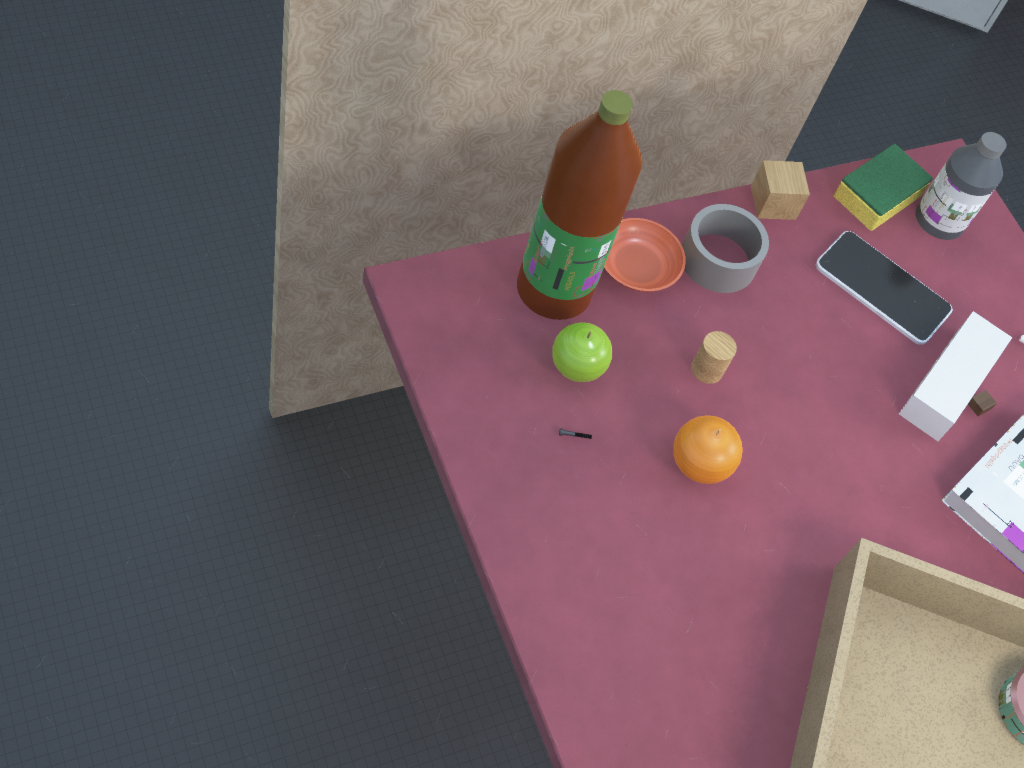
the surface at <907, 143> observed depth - 2.93 m
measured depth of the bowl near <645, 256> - 1.63 m
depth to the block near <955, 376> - 1.57 m
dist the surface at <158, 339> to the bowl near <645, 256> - 1.08 m
